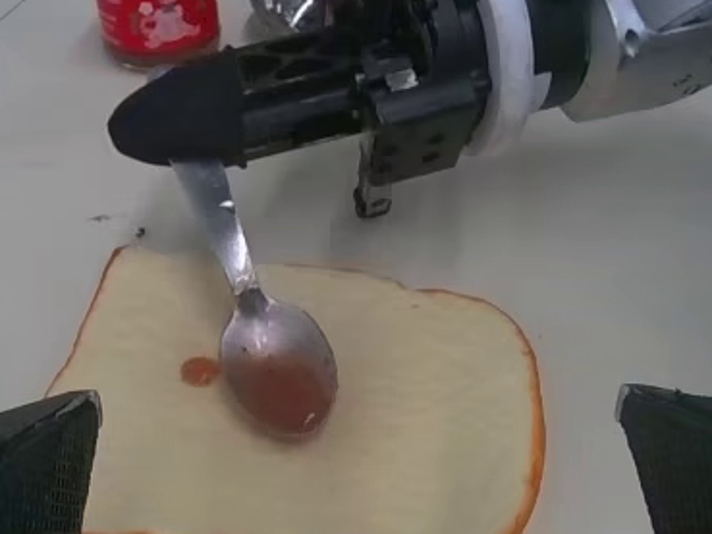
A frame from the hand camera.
distance camera to the surface at (427, 54) = 22 cm.
depth reading for the surface at (168, 58) = 36 cm.
the surface at (437, 421) camera depth = 21 cm.
the surface at (95, 421) depth = 10 cm.
Euclidean distance the surface at (4, 475) to the surface at (0, 8) = 41 cm.
camera-to-surface at (0, 8) distance = 41 cm.
Euclidean the surface at (267, 442)–the surface at (95, 421) = 10 cm.
